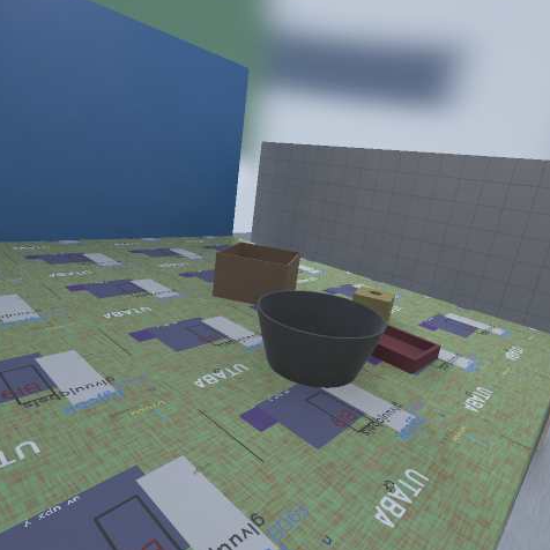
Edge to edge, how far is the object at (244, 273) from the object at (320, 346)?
4.4 in
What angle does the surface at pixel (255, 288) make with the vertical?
0°
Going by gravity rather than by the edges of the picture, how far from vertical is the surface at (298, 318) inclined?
17°
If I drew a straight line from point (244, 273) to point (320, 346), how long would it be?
11.9 in
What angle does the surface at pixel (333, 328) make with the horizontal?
72°
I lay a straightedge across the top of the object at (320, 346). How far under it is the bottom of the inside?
2.7 in
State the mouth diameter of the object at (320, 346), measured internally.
6.1 in
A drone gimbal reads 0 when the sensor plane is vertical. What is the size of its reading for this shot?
14°
